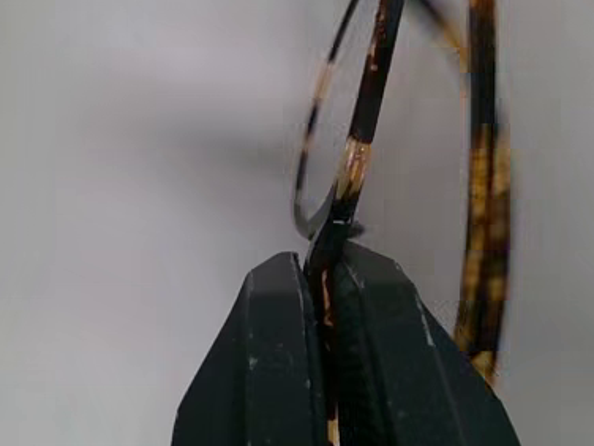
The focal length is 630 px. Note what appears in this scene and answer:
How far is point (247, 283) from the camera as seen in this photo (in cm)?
8.1

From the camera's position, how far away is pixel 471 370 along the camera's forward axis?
68 mm

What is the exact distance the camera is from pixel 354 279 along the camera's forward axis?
0.260 feet

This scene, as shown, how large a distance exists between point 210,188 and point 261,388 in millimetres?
88

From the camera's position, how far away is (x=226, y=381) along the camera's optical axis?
0.067 metres

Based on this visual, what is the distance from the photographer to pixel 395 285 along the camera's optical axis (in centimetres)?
7.7

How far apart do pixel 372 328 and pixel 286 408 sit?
14mm

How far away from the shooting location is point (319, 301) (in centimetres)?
8.5

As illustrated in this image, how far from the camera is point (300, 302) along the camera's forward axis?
0.076m

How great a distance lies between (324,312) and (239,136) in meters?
0.074

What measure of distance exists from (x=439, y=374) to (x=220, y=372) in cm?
2.3

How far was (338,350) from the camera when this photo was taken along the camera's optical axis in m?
0.075

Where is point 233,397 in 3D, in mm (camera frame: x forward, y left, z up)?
(64, 7, -18)

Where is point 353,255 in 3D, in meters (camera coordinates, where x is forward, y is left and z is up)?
(0.087, -0.008, -0.004)

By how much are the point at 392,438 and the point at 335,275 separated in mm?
27

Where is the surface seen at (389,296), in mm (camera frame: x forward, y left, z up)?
(75, -11, -9)

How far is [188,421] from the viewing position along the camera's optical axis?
0.065m
